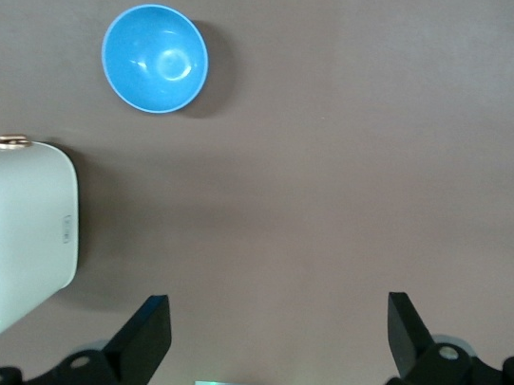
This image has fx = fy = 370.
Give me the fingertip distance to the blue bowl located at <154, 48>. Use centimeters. ~44.7 cm.
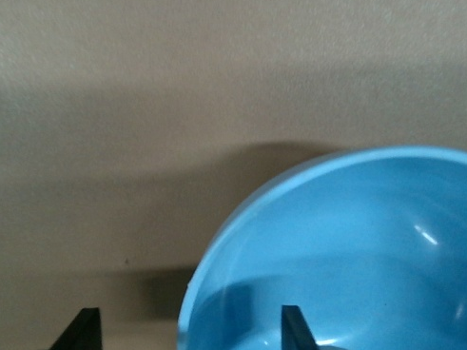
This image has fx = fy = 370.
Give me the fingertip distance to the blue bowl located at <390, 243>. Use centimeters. ~9.3 cm.
